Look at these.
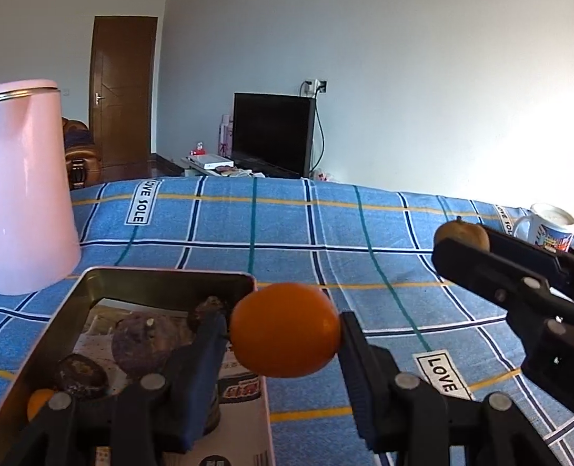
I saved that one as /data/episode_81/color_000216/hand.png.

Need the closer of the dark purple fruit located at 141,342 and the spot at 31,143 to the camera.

The dark purple fruit located at 141,342.

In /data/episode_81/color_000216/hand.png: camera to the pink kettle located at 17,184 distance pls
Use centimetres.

22.7 cm.

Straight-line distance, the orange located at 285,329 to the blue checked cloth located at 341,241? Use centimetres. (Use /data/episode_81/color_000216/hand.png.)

33.1 cm.

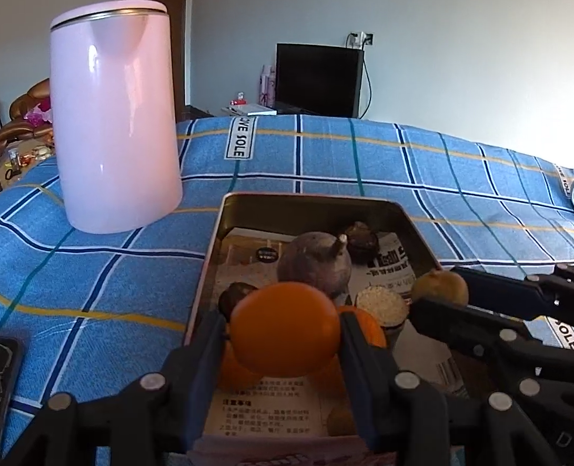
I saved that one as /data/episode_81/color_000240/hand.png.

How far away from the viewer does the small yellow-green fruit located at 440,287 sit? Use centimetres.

13.0 cm.

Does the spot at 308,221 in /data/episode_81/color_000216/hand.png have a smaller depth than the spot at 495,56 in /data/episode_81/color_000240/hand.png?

Yes.

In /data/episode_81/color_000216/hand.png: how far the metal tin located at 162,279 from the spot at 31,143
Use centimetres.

19.0 cm.

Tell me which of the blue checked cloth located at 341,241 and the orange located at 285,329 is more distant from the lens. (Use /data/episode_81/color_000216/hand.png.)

The blue checked cloth.

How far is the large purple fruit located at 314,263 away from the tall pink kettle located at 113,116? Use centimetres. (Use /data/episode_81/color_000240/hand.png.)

20.8 cm.

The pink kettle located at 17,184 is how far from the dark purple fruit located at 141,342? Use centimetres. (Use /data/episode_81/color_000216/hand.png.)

21.0 cm.

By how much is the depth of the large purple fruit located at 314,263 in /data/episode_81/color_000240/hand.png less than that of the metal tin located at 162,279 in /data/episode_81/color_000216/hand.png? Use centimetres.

5.7 cm.

